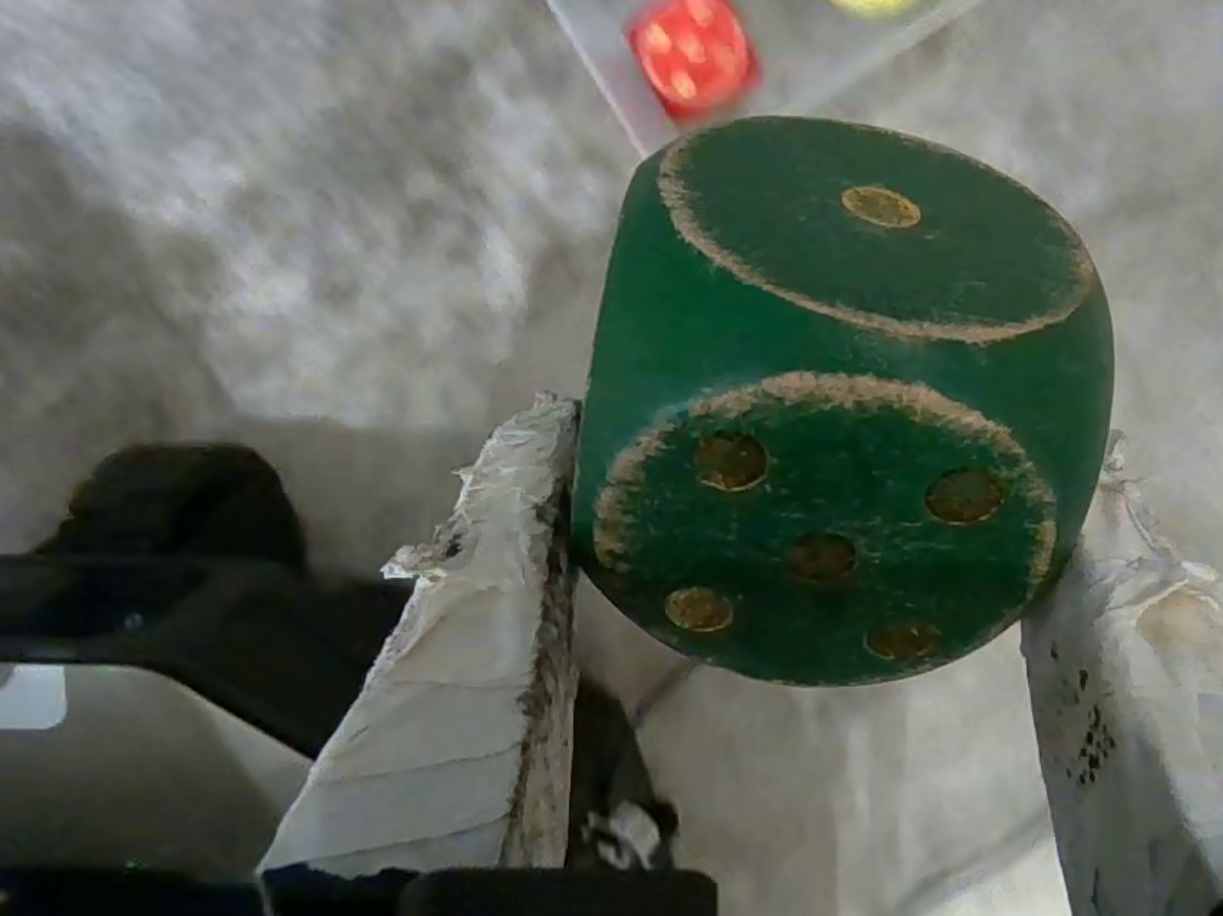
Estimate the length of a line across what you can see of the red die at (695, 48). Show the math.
Real span ≈ 4.8 cm
Opposite edges: (644, 74), (741, 26)
Apparent span = sqrt((741 - 644)^2 + (74 - 26)^2) = 108 px
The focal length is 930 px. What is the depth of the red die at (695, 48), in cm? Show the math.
Depth = focal length * real span / apparent span = 930 * 4.8 / 108 = 41.3 cm
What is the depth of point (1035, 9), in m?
0.438
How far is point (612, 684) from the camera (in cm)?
59.2
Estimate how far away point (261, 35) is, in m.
0.466
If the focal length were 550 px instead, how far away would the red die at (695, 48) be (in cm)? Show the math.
Depth = focal length * real span / apparent span = 550 * 4.8 / 108 = 24.4 cm
